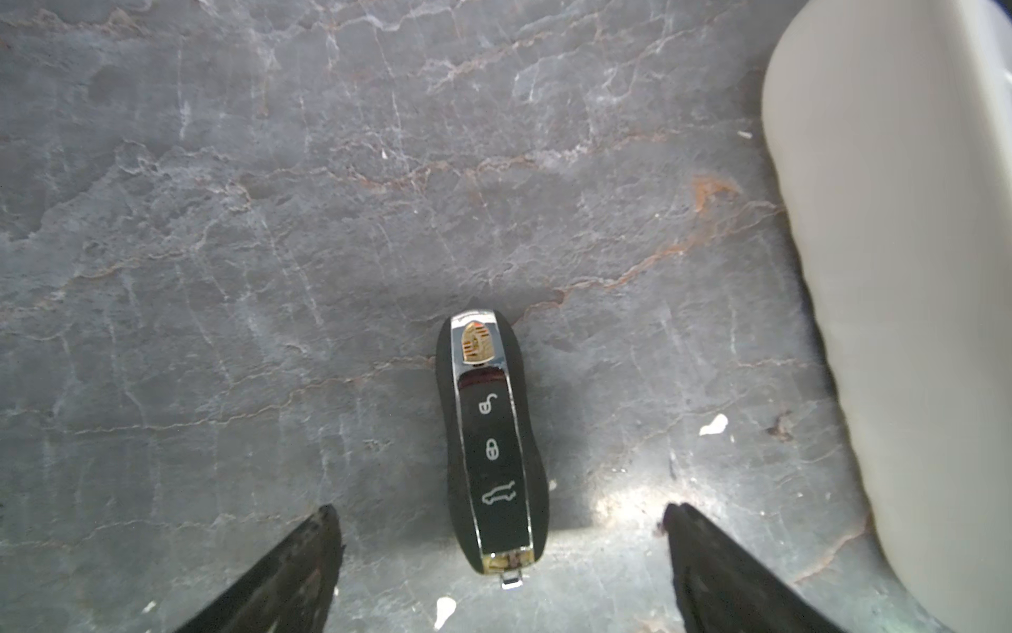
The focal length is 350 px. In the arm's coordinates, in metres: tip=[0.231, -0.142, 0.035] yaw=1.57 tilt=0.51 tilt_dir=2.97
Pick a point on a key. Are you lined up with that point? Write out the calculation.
Key: pixel (491, 439)
Going straight down, the gripper lands at: (498, 499)
Offset right in the picture: about -0.002 m
Offset up in the picture: about 0.017 m
Picture right, in the arm's axes = (cos(yaw), sin(yaw)) = (cos(1.57), sin(1.57)) = (0.001, 1.000)
Picture up, in the arm's axes = (-sin(yaw), cos(yaw)) = (-1.000, 0.001)
Move = offset right * picture right + offset up * picture up = -0.002 * (0.001, 1.000) + 0.017 * (-1.000, 0.001) = (-0.017, -0.002) m
Goal = tip + move = (0.231, -0.142) + (-0.017, -0.002) = (0.214, -0.144) m
Distance to move = sqrt((-0.017)^2 + (-0.002)^2) = 0.017 m
Lined up (within 0.02 m)? 0.017 < 0.02, so yes
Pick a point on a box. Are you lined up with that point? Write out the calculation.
Box: pixel (905, 272)
Going straight down, the gripper lands at: (498, 499)
Offset right in the picture: about 0.109 m
Offset up in the picture: about 0.062 m
Picture right, in the arm's axes = (cos(yaw), sin(yaw)) = (cos(1.57), sin(1.57)) = (0.001, 1.000)
Picture up, in the arm's axes = (-sin(yaw), cos(yaw)) = (-1.000, 0.001)
Move = offset right * picture right + offset up * picture up = 0.109 * (0.001, 1.000) + 0.062 * (-1.000, 0.001) = (-0.062, 0.109) m
Goal = tip + move = (0.231, -0.142) + (-0.062, 0.109) = (0.169, -0.033) m
Distance to move = sqrt((-0.062)^2 + 0.109^2) = 0.125 m
Lined up (within 0.02 m)? 0.125 >= 0.02, so no
